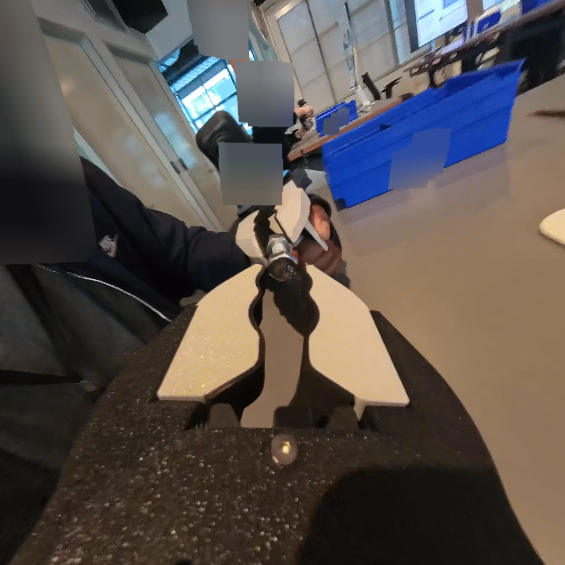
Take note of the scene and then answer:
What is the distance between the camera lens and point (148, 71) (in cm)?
317.5

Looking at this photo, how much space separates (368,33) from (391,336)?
6906mm

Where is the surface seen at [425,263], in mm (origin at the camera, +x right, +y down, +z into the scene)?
(155, -21, 257)

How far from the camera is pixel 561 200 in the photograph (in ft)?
0.786

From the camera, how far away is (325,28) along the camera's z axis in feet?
15.400

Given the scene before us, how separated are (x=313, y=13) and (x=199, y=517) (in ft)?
22.891

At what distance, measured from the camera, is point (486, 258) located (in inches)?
8.94

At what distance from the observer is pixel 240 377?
0.222ft

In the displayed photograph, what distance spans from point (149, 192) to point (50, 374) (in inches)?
111.77

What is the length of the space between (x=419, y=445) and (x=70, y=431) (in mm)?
282

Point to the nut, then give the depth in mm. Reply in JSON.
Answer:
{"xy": [276, 244], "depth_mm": 154}

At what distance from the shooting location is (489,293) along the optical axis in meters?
0.198

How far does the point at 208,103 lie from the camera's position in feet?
14.821

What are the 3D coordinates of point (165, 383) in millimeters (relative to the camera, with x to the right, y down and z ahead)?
(-33, 28, 66)

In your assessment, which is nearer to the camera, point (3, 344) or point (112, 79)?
point (3, 344)

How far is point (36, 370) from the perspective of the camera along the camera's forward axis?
0.208 m

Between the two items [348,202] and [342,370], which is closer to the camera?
[342,370]

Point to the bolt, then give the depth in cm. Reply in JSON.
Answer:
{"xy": [282, 269], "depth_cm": 14.0}

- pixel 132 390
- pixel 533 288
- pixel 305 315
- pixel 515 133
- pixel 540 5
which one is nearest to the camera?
pixel 132 390
